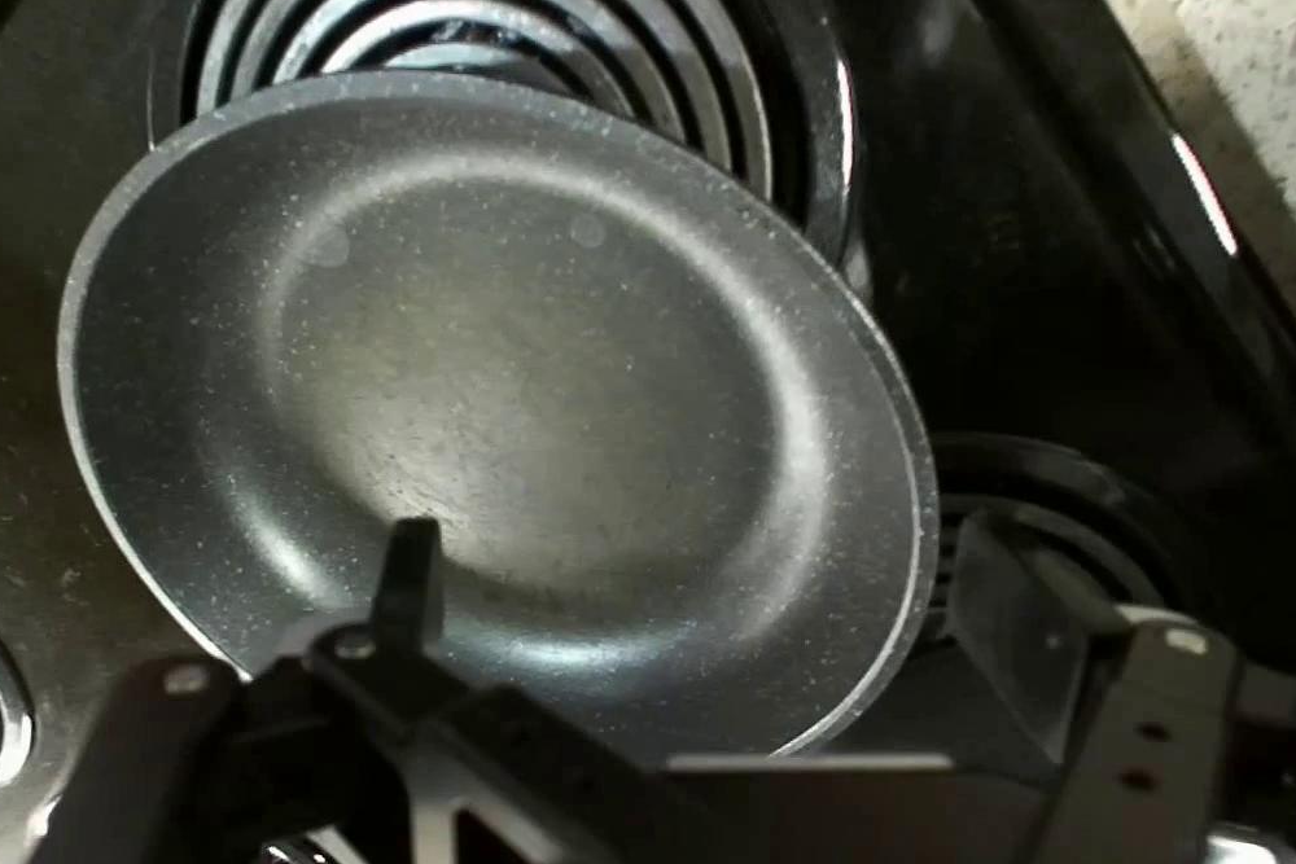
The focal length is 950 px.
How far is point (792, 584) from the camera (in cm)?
31.8
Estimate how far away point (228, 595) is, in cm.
35.3
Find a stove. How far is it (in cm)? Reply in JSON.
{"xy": [944, 123], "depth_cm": 26.9}
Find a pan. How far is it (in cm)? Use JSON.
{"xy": [437, 305], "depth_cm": 32.0}
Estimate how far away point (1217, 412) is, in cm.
28.4
